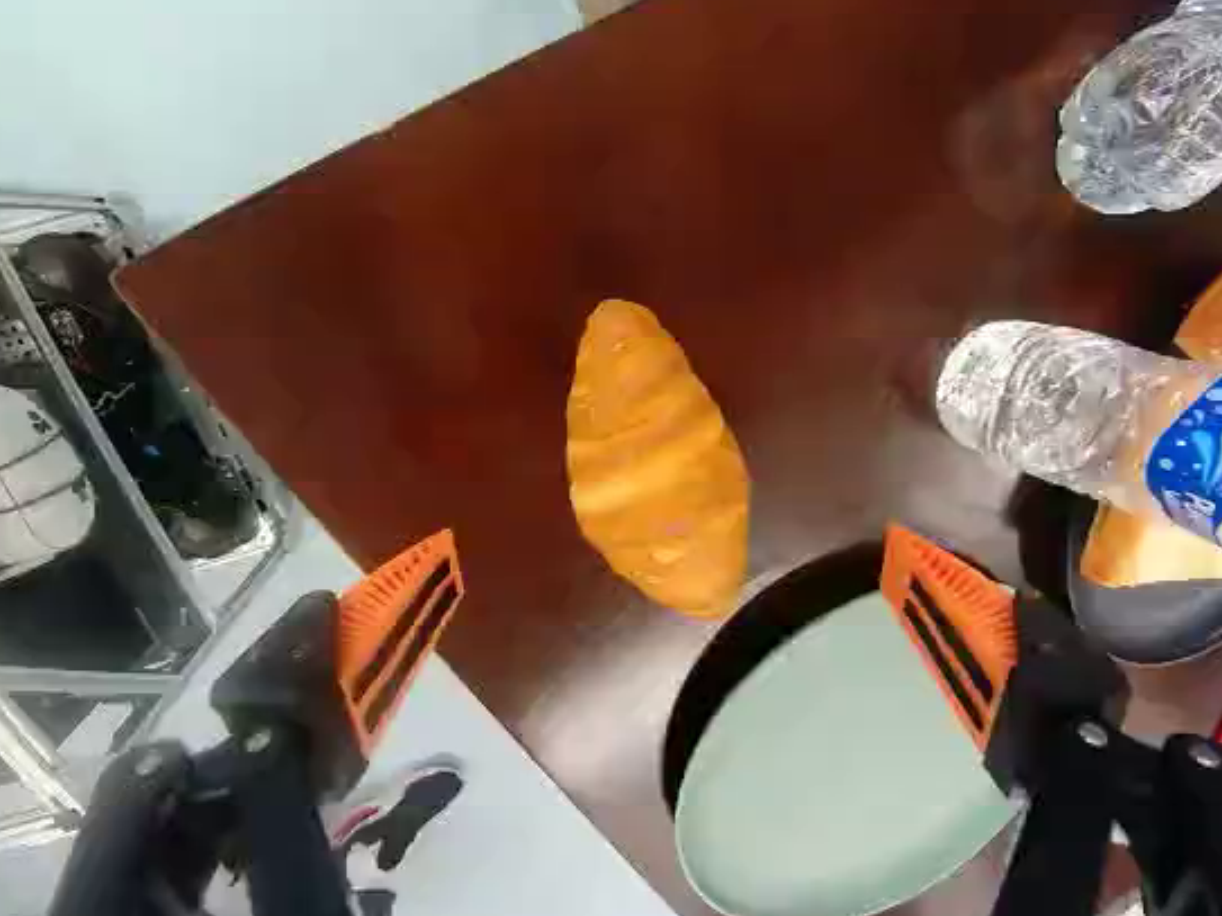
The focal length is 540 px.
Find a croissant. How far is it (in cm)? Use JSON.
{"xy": [656, 464], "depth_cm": 18.6}
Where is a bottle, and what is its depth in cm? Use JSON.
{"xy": [1180, 104], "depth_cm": 18.5}
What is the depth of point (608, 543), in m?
0.20
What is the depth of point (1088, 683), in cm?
10.9
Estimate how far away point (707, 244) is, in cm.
20.6
